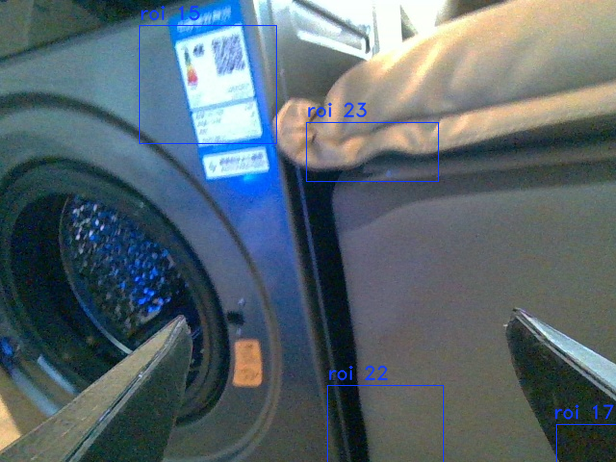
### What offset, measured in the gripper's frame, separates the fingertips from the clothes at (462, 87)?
right by 0.097 meters, up by 0.027 meters and forward by 0.201 meters

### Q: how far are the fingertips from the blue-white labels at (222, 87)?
roughly 0.256 meters

